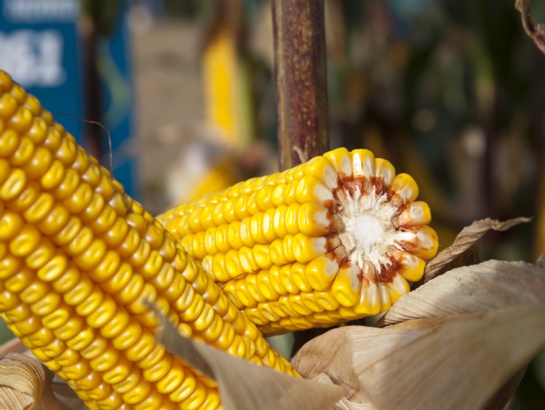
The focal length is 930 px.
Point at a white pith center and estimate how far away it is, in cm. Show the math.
Location: (367, 229)
Edge pixels: (363, 192), (377, 270)
Size in the image = √((377 - 363)² + (270 - 192)²) = 79 px
Real size ≈ 2.3 cm
Depth = focal length × real size / size in the image = 930 × 2.3 / 79 = 27.1 cm
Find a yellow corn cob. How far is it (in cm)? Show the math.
Location: (312, 239)
Edge pixels: (185, 248), (434, 233)
Size in the image = √((434 - 185)² + (248 - 233)²) = 249 px
Real size ≈ 7.2 cm
Depth = focal length × real size / size in the image = 930 × 7.2 / 249 = 26.9 cm
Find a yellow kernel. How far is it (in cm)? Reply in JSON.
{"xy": [91, 255], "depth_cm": 24.1}
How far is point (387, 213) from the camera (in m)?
0.270
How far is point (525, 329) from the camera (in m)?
0.232
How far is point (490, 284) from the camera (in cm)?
24.7
